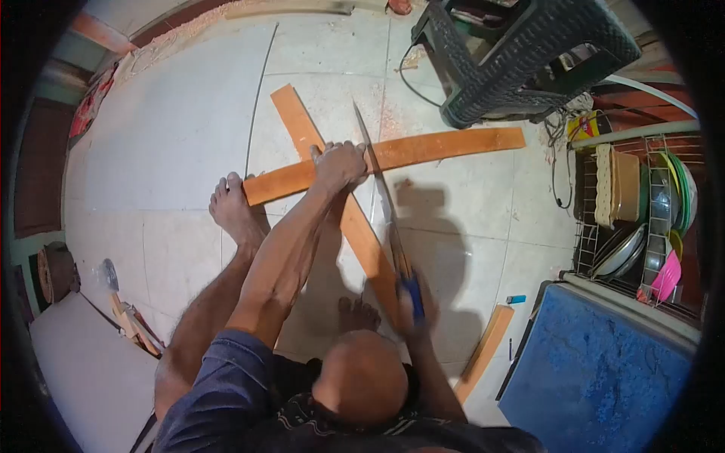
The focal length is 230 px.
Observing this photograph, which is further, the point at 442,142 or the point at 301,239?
the point at 442,142

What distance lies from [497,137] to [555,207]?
32.2 centimetres

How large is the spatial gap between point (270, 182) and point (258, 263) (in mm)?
258

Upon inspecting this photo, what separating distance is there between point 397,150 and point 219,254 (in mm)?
539

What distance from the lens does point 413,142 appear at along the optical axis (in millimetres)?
487

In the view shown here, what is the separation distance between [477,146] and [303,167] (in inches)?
16.71

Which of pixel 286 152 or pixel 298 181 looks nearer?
pixel 298 181

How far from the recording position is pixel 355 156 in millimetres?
451

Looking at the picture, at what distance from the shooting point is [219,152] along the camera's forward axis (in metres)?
0.542

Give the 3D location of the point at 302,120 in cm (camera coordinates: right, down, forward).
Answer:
(-13.9, -26.9, 50.1)

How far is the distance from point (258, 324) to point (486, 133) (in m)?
0.625

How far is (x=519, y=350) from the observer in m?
0.587

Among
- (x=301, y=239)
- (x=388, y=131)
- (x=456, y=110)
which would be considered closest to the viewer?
(x=301, y=239)

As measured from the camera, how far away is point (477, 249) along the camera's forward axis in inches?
22.44

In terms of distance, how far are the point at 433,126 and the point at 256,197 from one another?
0.471 metres

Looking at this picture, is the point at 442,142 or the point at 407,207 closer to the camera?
the point at 442,142

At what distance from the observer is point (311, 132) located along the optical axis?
506 mm

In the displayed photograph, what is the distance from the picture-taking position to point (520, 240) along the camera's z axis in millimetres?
564

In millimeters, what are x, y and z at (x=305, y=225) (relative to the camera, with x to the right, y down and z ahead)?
(-78, -9, 325)

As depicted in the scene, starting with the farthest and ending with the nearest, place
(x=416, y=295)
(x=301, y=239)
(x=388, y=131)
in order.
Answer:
(x=388, y=131) → (x=416, y=295) → (x=301, y=239)

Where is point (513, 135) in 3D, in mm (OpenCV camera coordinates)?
(431, -271, 502)

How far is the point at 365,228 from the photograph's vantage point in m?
0.525

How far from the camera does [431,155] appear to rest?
49.5 cm
